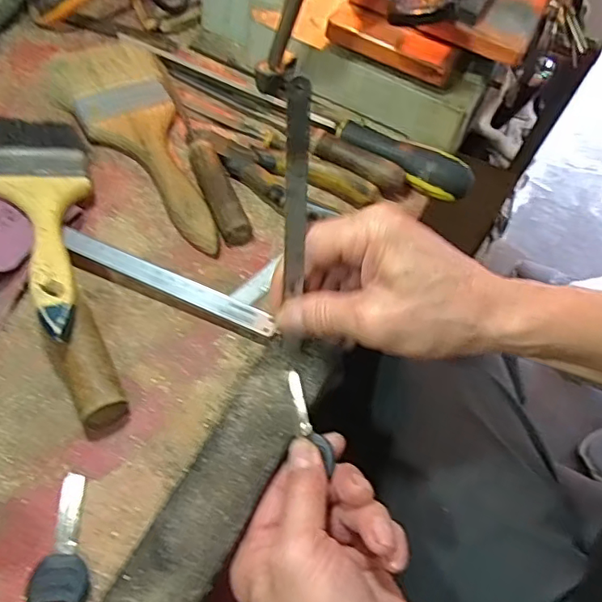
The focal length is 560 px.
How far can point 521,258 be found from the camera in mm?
1254

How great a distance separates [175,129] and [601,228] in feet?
4.168

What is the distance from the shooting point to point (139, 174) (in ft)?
1.374

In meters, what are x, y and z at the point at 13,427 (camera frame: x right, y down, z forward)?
(-0.161, 0.071, 0.311)

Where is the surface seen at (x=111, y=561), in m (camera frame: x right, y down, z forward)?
(-0.096, 0.132, 0.280)

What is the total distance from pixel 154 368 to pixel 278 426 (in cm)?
8.5

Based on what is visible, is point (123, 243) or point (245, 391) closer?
point (245, 391)

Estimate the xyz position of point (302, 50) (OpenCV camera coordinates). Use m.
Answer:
(0.001, -0.203, 0.450)

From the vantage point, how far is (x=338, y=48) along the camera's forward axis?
434 mm

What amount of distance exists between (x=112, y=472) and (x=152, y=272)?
12.4 cm

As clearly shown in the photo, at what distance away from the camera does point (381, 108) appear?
45.1 centimetres

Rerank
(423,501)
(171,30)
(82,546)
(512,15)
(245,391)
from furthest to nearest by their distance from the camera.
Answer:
1. (171,30)
2. (512,15)
3. (423,501)
4. (245,391)
5. (82,546)

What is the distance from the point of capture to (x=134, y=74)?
0.446 m

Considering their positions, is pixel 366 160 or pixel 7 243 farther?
pixel 366 160

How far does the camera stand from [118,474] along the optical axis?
303 mm

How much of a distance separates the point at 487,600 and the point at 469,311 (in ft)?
0.611

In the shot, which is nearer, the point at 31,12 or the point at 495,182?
the point at 31,12

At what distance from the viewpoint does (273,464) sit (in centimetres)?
30.6

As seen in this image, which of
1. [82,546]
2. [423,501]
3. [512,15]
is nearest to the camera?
[82,546]

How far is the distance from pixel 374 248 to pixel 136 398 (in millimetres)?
164

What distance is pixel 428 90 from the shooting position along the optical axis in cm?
42.4

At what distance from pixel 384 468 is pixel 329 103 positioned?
298mm

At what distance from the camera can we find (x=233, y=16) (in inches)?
19.01
